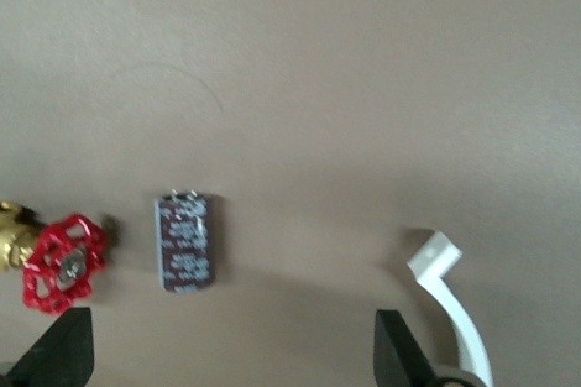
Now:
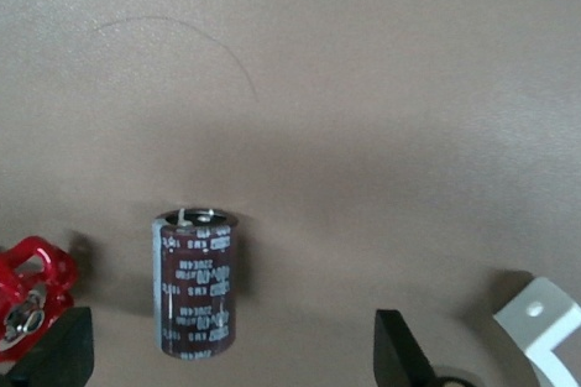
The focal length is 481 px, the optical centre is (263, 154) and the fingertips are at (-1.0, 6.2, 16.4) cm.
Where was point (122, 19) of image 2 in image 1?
[131, 66]
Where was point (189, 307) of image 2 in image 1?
[179, 255]
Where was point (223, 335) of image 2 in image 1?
[204, 276]
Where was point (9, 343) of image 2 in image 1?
[62, 283]
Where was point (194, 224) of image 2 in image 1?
[181, 199]
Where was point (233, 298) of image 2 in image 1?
[211, 250]
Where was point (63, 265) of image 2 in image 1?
[96, 235]
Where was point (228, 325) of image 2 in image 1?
[208, 270]
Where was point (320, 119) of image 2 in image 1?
[269, 126]
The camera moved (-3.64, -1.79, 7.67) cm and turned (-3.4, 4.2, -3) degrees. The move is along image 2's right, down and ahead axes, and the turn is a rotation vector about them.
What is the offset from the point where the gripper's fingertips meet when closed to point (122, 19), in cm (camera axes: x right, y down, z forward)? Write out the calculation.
Same point in image 1: (131, 66)
Lens distortion: small
Without the rotation = (131, 66) rotated by (3.4, -4.2, 3) degrees = (96, 26)
Disparity in x = 96 - 122 = -26 px
Pixels from centre = 96 - 263 = -167 px
Depth = (focal length * move right - pixels from centre * move ahead) / disparity = (481 * (-3.64) - (-167) * 7.67) / (-26) = (-1750.84 - (-1280.89)) / (-26) = -469.95 / (-26) = 18.1 cm
Right of the camera = (x - centre x) * depth / focal length = (122 - 263) * 18.1 / 481 = -5.3 cm
Down from the camera = (y - centre y) * depth / focal length = (19 - 154) * 18.1 / 481 = -5.1 cm
Offset = (right, down, depth) - fingertips = (-5.3, -5.1, 18.1) - (-1.0, 6.2, 16.4) = (-4.3, -11.3, 1.7) cm
Between the fingers? no
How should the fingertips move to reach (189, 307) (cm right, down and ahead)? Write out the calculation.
Same point in image 1: (179, 255)
Lens distortion: small
Without the rotation = (179, 255) rotated by (3.4, -4.2, 3) degrees = (139, 221)
Disparity in y = 221 - 307 = -86 px
Pixels from centre = 221 - 154 = 67 px
Depth = (focal length * move down - pixels from centre * move ahead) / disparity = (481 * (-1.79) - 67 * 7.67) / (-86) = (-860.99 - 513.89) / (-86) = -1374.88 / (-86) = 16.0 cm
Right of the camera = (x - centre x) * depth / focal length = (189 - 263) * 16.0 / 481 = -2.5 cm
Down from the camera = (y - centre y) * depth / focal length = (307 - 154) * 16.0 / 481 = 5.1 cm
Offset = (right, down, depth) - fingertips = (-2.5, 5.1, 16.0) - (-1.0, 6.2, 16.4) = (-1.5, -1.1, -0.4) cm
Between the fingers? maybe
